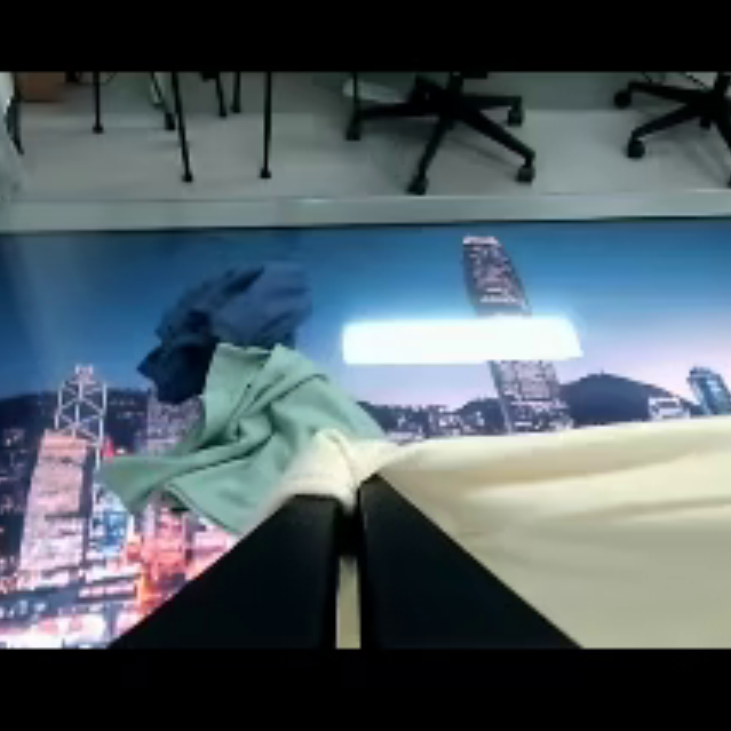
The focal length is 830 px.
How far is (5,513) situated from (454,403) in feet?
1.72

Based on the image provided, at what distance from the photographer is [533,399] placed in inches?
40.01

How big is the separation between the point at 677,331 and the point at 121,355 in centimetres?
73.3

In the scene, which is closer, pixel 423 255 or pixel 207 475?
pixel 207 475

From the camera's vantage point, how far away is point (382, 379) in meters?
1.03

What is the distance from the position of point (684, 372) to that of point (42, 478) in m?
0.79

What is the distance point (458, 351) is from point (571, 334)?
6.27 inches

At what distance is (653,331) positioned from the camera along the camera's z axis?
1117 millimetres

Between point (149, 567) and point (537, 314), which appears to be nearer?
point (149, 567)

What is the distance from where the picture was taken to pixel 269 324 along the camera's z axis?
1.00 metres

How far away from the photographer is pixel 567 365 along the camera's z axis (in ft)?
3.48

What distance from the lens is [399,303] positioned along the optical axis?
1137 millimetres

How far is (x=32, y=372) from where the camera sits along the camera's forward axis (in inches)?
39.70

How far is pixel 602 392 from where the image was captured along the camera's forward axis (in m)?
1.03

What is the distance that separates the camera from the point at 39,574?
80.4cm

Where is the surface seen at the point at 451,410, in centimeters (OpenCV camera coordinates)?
(10.3, 5.4, 99.9)

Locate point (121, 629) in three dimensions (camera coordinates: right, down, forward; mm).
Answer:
(-229, 249, 766)

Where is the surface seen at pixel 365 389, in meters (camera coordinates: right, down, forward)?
(0.000, 0.030, 1.017)

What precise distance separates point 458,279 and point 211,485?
0.51 meters

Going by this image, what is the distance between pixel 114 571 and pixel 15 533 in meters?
0.12
